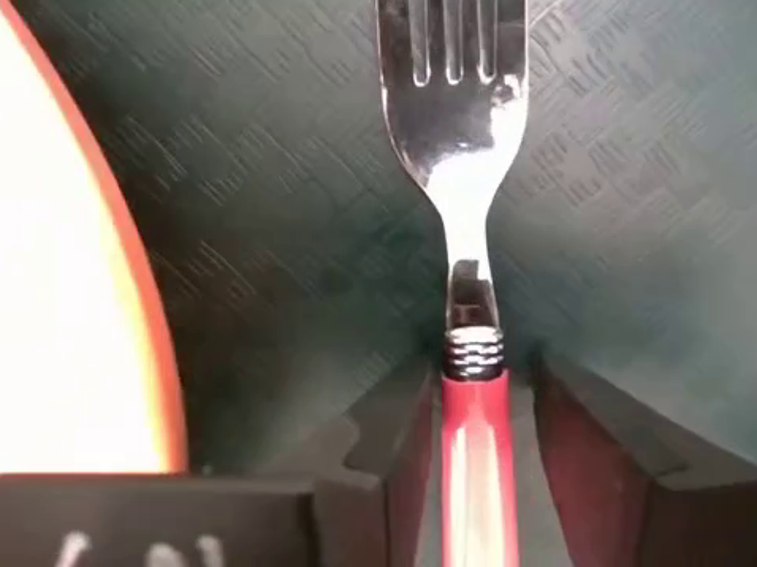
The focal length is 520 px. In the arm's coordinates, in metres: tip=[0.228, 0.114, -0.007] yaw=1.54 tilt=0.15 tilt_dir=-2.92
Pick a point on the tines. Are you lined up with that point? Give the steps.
Tines: at (453, 43)
Going straight down, the gripper lands at: (485, 375)
Offset right in the image ≈ -0.007 m
Offset up in the image ≈ 0.063 m
Image right, in the arm's axes = (cos(yaw), sin(yaw)) = (cos(1.54), sin(1.54)) = (0.031, 1.000)
Image up, in the arm's axes = (-sin(yaw), cos(yaw)) = (-1.000, 0.031)
Move = offset right × image right + offset up × image up = -0.007 × (0.031, 1.000) + 0.063 × (-1.000, 0.031) = (-0.063, -0.005) m
Goal = tip + move = (0.228, 0.114) + (-0.063, -0.005) = (0.165, 0.109) m
Distance to move = √((-0.063)² + (-0.005)²) = 0.063 m
Lined up (within 0.02 m)? 0.063 ≥ 0.02, so no
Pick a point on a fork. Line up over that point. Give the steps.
Fork: at (458, 140)
Going straight down, the gripper lands at: (485, 375)
Offset right in the image ≈ -0.005 m
Offset up in the image ≈ 0.047 m
Image right, in the arm's axes = (cos(yaw), sin(yaw)) = (cos(1.54), sin(1.54)) = (0.031, 1.000)
Image up, in the arm's axes = (-sin(yaw), cos(yaw)) = (-1.000, 0.031)
Move = offset right × image right + offset up × image up = -0.005 × (0.031, 1.000) + 0.047 × (-1.000, 0.031) = (-0.047, -0.004) m
Goal = tip + move = (0.228, 0.114) + (-0.047, -0.004) = (0.181, 0.110) m
Distance to move = √((-0.047)² + (-0.004)²) = 0.047 m
Lined up before the move (within 0.02 m)? 0.047 ≥ 0.02, so no
